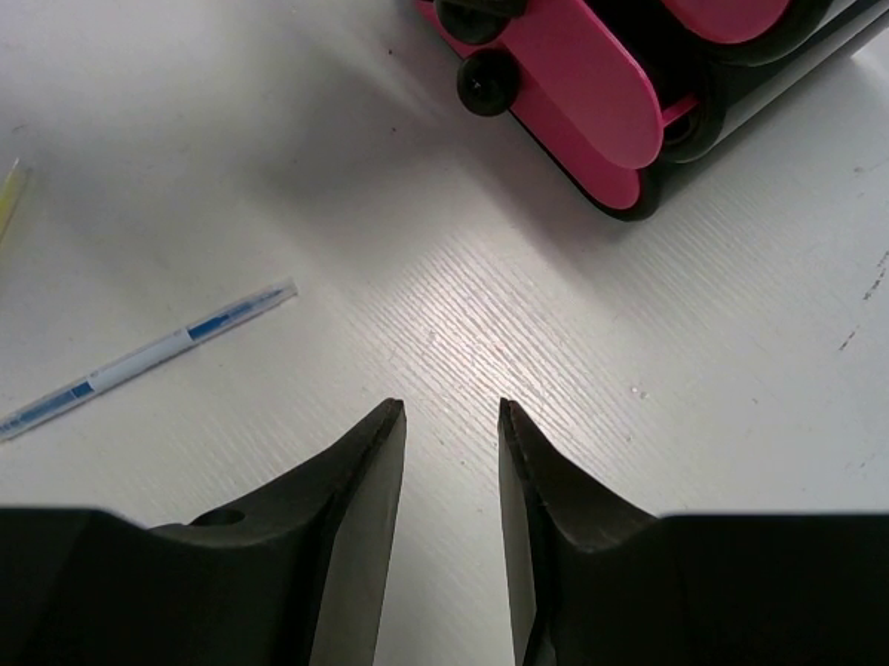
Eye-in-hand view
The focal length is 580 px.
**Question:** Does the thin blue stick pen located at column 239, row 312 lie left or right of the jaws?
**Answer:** Looks like left.

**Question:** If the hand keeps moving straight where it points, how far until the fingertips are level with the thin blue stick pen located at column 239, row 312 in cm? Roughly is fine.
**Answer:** Approx. 11 centimeters.

